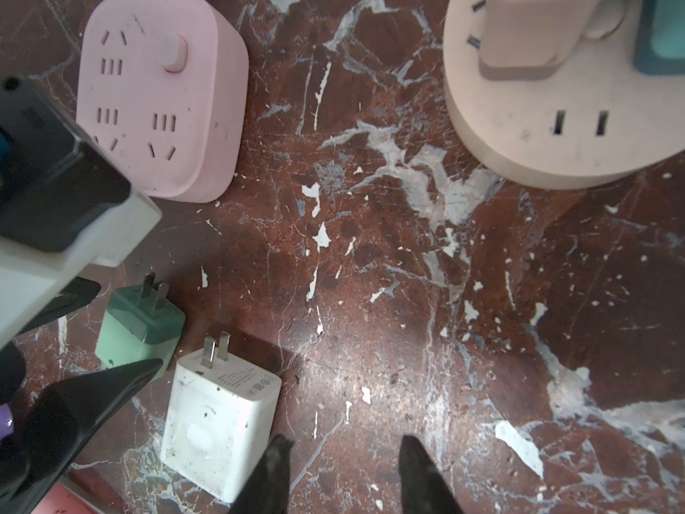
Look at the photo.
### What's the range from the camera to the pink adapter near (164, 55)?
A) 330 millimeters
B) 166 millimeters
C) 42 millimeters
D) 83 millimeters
B

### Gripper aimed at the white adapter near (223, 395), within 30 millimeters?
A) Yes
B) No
B

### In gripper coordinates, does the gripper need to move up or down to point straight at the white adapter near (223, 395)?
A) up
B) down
B

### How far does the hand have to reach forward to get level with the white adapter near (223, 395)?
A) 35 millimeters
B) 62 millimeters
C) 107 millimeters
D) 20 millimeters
B

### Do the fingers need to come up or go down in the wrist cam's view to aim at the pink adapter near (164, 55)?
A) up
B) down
A

